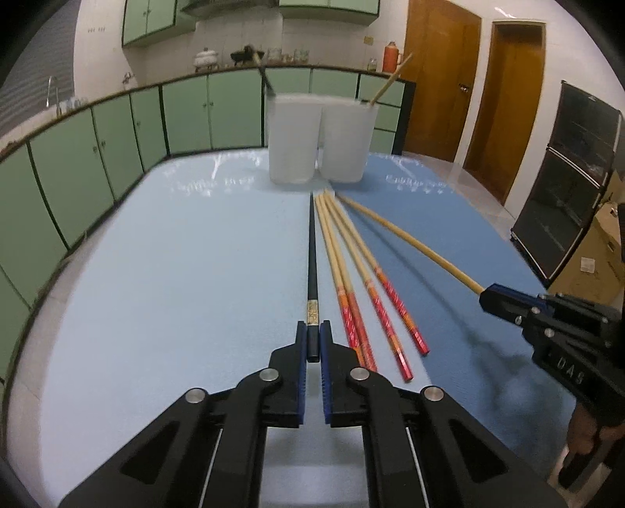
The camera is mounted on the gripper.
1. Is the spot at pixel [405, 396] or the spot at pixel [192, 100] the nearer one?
the spot at pixel [405, 396]
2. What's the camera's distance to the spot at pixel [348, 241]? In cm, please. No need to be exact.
24 centimeters
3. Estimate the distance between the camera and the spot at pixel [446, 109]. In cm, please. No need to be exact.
190 centimeters
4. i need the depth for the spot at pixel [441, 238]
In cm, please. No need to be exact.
26 centimeters
